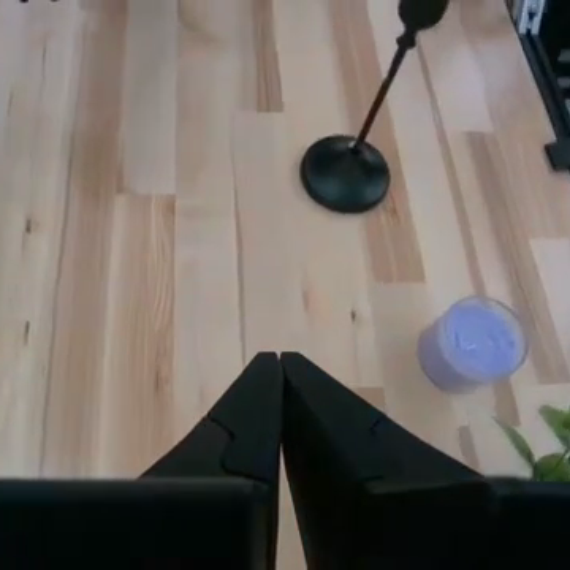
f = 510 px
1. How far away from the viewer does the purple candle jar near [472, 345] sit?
About 31.0 centimetres
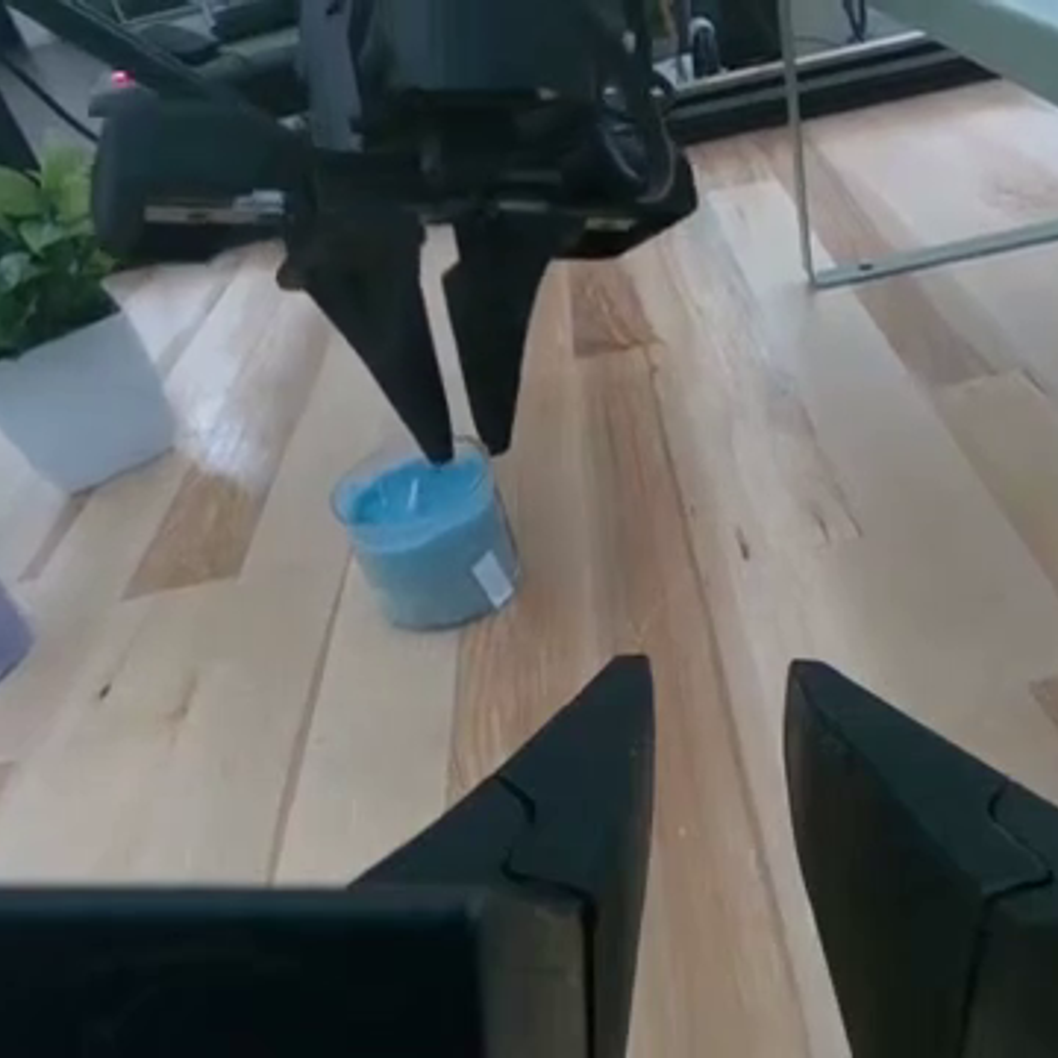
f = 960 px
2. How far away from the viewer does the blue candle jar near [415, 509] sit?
About 28.9 centimetres
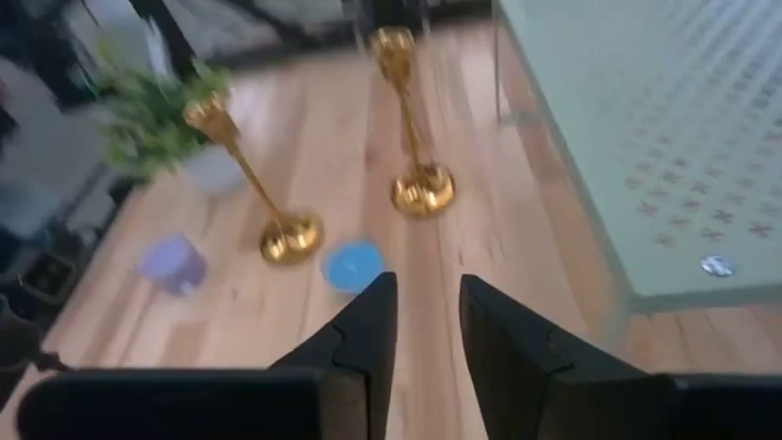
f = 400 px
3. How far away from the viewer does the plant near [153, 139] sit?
About 36.8 centimetres
